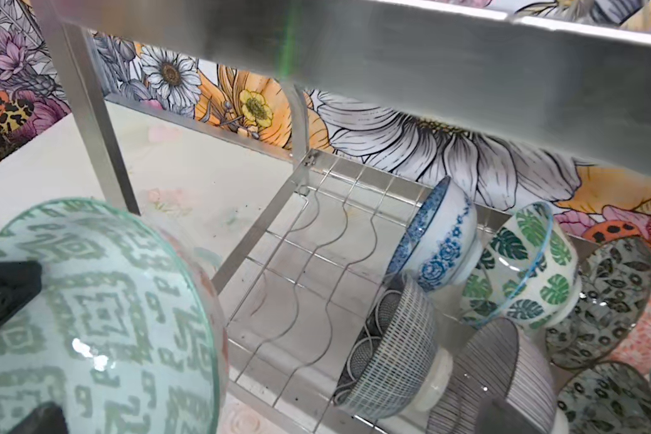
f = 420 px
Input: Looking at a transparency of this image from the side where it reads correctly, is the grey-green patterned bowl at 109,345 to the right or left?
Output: left
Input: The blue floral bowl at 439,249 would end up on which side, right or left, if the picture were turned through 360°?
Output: right
